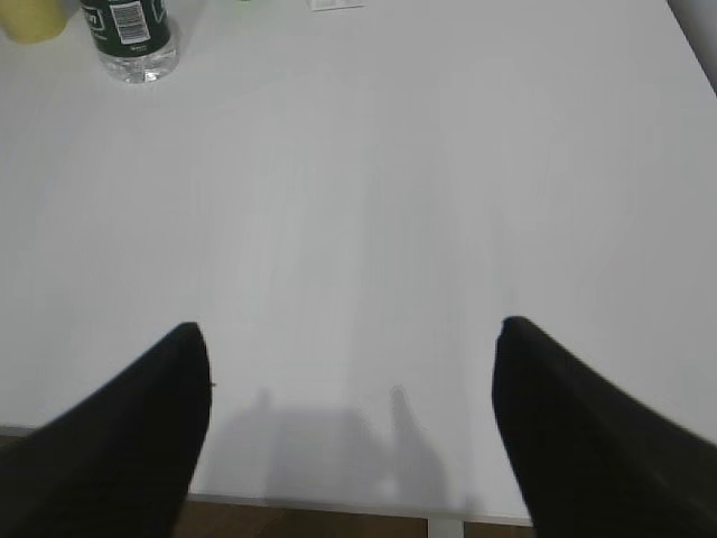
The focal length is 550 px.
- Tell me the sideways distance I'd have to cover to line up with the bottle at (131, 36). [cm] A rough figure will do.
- left: 15 cm
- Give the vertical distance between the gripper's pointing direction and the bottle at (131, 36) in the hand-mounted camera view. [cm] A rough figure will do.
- up: 5 cm
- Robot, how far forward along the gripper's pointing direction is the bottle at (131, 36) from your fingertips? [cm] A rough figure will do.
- 32 cm
